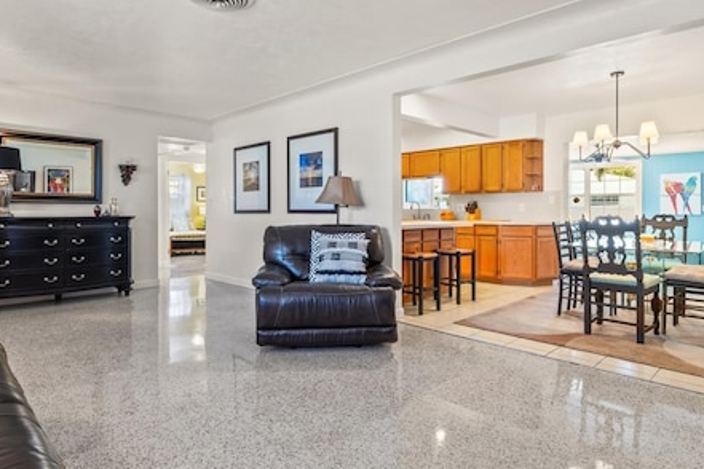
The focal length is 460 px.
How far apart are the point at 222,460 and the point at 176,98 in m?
4.67

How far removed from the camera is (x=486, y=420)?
240 cm

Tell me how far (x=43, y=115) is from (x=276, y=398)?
4737 mm

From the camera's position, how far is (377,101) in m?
4.67

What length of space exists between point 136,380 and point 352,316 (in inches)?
59.6

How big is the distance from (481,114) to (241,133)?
3472 mm

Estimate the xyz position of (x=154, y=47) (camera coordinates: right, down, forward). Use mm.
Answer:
(-1692, -1599, 3772)

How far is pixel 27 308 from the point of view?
474 cm

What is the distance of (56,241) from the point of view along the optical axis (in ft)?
16.0

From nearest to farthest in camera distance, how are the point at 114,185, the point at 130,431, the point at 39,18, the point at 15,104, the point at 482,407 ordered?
the point at 130,431 → the point at 482,407 → the point at 39,18 → the point at 15,104 → the point at 114,185

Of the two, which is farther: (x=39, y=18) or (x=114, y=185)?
(x=114, y=185)

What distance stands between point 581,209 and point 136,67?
21.7 feet

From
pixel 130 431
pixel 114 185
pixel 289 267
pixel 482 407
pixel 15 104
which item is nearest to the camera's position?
pixel 130 431

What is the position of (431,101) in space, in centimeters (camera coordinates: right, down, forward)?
(99, -168, 580)

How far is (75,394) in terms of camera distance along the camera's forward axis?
256cm

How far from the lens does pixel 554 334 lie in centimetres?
400

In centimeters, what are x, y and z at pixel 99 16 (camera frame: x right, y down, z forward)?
(-181, -156, 314)

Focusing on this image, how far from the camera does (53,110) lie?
17.2ft

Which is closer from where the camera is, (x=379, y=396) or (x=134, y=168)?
(x=379, y=396)

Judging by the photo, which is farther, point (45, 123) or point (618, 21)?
point (45, 123)

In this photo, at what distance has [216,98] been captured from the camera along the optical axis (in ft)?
18.1

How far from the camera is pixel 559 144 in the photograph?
6.86 m

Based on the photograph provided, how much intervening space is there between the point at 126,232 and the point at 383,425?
445cm
